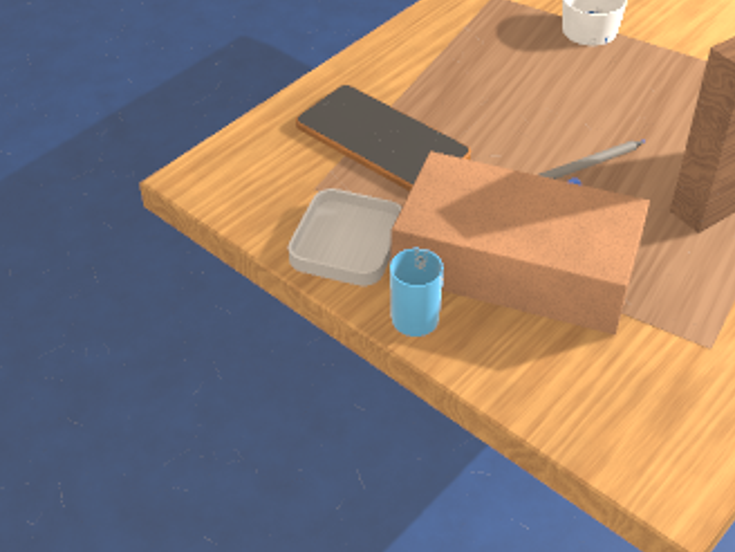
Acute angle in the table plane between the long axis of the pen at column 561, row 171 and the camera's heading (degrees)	64
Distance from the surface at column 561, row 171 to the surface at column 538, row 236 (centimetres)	12.9
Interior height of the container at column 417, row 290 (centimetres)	4.7
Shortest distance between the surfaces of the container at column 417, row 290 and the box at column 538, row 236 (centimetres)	1.3
